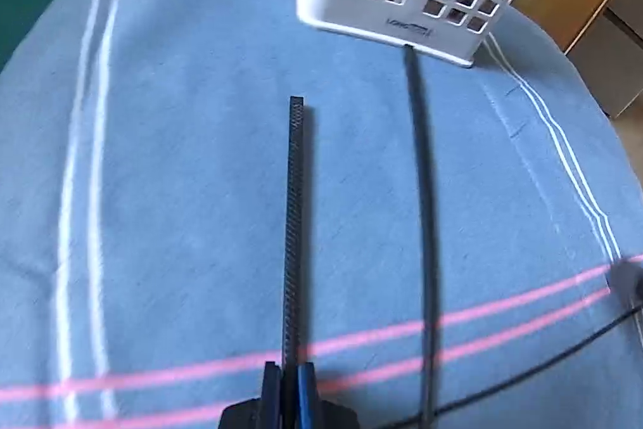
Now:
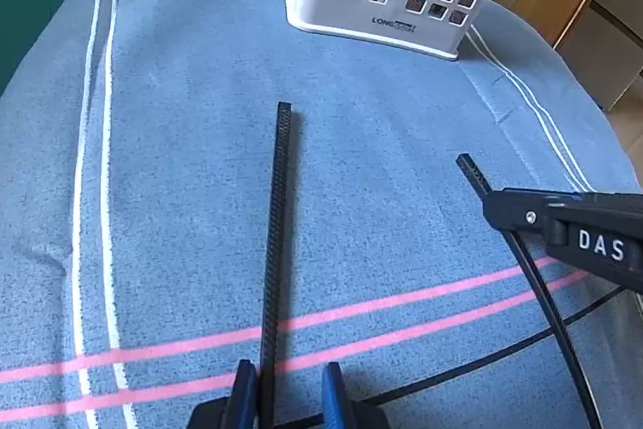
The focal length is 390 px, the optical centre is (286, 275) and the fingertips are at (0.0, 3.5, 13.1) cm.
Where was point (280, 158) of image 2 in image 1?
[294, 156]
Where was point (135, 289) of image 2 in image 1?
[124, 311]
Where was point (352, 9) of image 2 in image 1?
[366, 9]
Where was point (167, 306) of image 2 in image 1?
[157, 331]
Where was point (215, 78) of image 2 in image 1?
[217, 77]
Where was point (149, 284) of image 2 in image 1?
[139, 307]
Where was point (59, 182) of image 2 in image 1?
[48, 189]
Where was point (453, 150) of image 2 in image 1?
[462, 168]
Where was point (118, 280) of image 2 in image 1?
[106, 301]
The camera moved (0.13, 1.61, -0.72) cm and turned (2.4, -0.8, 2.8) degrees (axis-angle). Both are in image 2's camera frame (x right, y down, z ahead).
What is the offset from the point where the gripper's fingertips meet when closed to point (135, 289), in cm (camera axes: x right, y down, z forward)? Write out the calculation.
Same point in image 1: (124, 311)
Lens distortion: small
With the camera's turn undone = (124, 311) rotated by (-2.4, 0.8, -2.8) degrees = (132, 335)
Parallax in y = 335 - 289 = 46 px
Pixels from centre = 335 - 275 = 60 px
Depth = (focal length * move down - pixels from centre * move ahead) / parallax = (390 * 1.61 - 60 * (-0.72)) / 46 = (627.9 - (-43.2)) / 46 = 671.1 / 46 = 14.6 cm
Right of the camera: about -6.0 cm
Down from the camera: about 0.6 cm
Offset = (right, down, depth) - fingertips = (-6.0, 0.6, 14.6) - (0.0, 3.5, 13.1) = (-6.0, -2.9, 1.5) cm
If I closed now, would that point be between the fingertips? no
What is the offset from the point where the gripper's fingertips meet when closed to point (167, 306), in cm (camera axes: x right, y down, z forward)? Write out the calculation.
Same point in image 1: (157, 331)
Lens distortion: small
With the camera's turn undone = (157, 331) rotated by (-2.4, 0.8, -2.8) degrees = (165, 354)
Parallax in y = 354 - 306 = 48 px
Pixels from centre = 354 - 275 = 79 px
Depth = (focal length * move down - pixels from centre * move ahead) / parallax = (390 * 1.61 - 79 * (-0.72)) / 48 = (627.9 - (-56.88)) / 48 = 684.78 / 48 = 14.3 cm
Right of the camera: about -4.5 cm
Down from the camera: about 1.2 cm
Offset = (right, down, depth) - fingertips = (-4.5, 1.2, 14.3) - (0.0, 3.5, 13.1) = (-4.5, -2.3, 1.2) cm
If I closed now, would that point be between the fingertips? no
